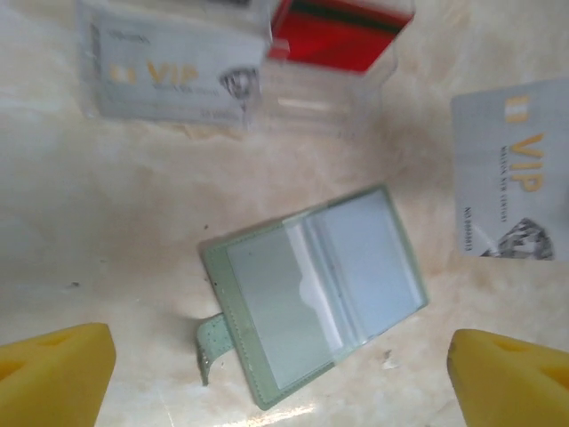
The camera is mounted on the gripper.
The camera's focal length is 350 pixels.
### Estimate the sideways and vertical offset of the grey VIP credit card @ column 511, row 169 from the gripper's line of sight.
Right: 4.4 inches; up: 0.8 inches

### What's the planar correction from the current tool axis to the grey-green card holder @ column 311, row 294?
Right: 0.8 inches; down: 3.0 inches

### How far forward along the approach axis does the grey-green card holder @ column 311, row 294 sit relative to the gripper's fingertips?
About 4.6 inches

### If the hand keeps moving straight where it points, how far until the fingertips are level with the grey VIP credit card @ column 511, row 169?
About 3.6 inches

